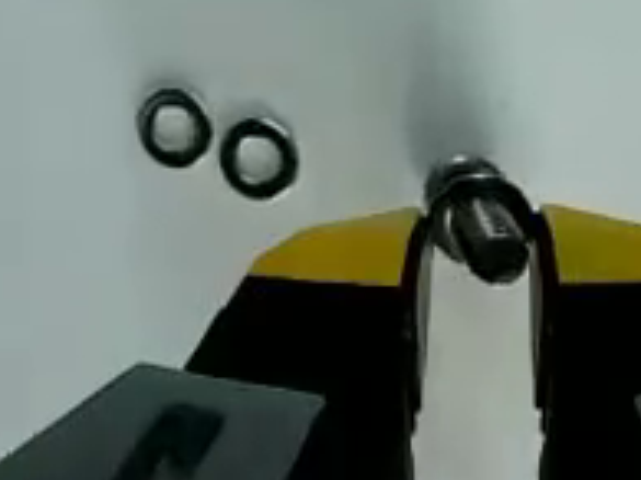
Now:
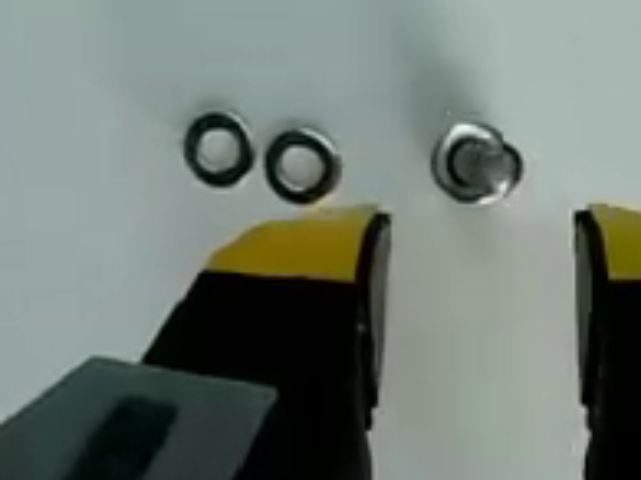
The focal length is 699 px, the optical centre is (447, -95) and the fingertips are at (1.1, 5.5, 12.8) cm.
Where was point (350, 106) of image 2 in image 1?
[319, 102]
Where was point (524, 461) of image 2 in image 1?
[469, 462]
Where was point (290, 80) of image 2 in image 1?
[259, 67]
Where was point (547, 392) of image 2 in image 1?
[496, 397]
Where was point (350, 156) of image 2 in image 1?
[313, 154]
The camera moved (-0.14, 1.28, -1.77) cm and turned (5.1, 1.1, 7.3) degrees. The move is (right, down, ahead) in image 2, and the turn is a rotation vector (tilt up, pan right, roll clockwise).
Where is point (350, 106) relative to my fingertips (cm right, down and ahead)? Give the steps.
Match in image 1: (319, 102)
Lens distortion: small
Corrected for the turn = (319, 102) rotated by (-5.1, -1.1, -7.3) degrees = (332, 188)
Disparity in y = 188 − 106 = 82 px
Pixels from centre = 188 − (-95) = 283 px
Depth = (focal length × move down − pixels from centre × move ahead) / disparity = (699 × 1.28 − 283 × (-1.77)) / 82 = (894.72 − (-500.91)) / 82 = 1395.63 / 82 = 17.0 cm
Right of the camera ≈ -2.5 cm
Down from the camera ≈ 5.1 cm
Offset = (right, down, depth) − fingertips = (-2.5, 5.1, 17.0) − (1.1, 5.5, 12.8) = (-3.6, -0.4, 4.2) cm
Would closing now pinch that exact spot? no
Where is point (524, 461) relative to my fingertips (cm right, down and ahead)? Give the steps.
Match in image 1: (469, 462)
Lens distortion: too large to triangulate
Depth ≈ 14.0 cm
Right of the camera ≈ 2.0 cm
Down from the camera ≈ 14.7 cm
Offset = (right, down, depth) − fingertips = (2.0, 14.7, 14.0) − (1.1, 5.5, 12.8) = (0.9, 9.2, 1.2) cm
Would closing now pinch that exact spot? no
